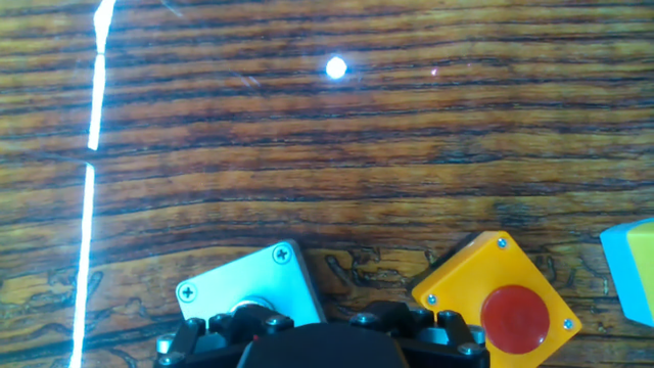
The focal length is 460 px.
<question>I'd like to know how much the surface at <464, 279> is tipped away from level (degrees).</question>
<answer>2</answer>
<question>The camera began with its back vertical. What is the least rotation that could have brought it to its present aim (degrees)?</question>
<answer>84</answer>
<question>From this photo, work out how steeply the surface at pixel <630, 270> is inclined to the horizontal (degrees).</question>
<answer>89</answer>
